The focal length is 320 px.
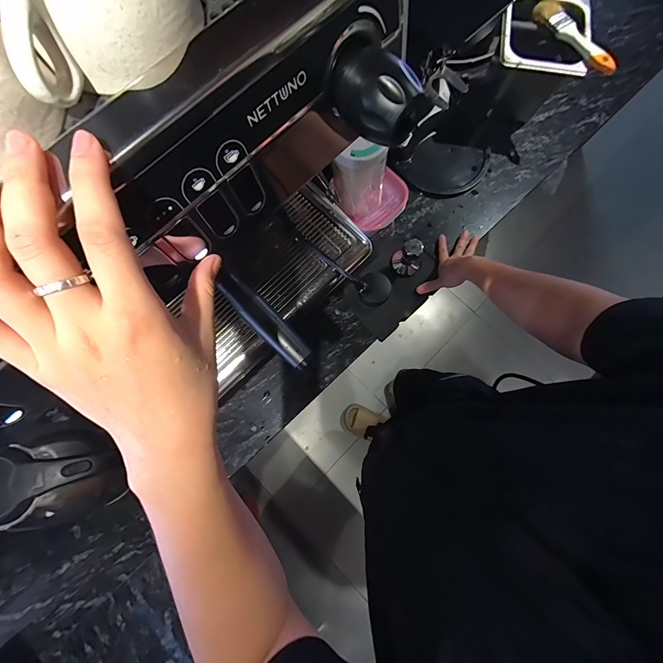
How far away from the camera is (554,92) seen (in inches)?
29.23

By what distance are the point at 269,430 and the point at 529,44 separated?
3.067 ft

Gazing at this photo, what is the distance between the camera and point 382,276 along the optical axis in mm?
635

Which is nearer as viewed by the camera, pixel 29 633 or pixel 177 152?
pixel 177 152

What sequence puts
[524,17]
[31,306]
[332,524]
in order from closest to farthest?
[31,306]
[524,17]
[332,524]

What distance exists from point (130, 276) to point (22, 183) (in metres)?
0.05

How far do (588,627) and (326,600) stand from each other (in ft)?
4.87

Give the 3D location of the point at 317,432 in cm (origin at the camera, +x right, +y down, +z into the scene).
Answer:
(-6.2, 45.0, 140.7)

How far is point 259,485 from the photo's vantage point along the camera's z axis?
4.426 feet

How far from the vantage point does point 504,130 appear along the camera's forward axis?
2.389 ft

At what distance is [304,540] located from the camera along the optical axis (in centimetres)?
132.2

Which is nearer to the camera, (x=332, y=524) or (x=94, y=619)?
(x=94, y=619)

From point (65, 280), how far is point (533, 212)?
5.785 feet

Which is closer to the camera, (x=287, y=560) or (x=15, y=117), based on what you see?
(x=15, y=117)

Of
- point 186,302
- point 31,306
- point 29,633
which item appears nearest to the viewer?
point 31,306

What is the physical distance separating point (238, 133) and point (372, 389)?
1.32 metres

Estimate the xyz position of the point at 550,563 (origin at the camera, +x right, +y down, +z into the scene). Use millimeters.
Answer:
(128, 136, 186)

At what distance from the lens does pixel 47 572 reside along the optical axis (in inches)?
22.55

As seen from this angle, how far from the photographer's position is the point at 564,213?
55.97 inches

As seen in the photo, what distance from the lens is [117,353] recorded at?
14.7 cm

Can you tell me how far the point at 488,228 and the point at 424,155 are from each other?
22.6 cm

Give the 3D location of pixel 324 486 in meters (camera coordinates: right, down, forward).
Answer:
(-0.029, 0.666, 1.366)

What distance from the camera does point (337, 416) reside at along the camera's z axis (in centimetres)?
142.0
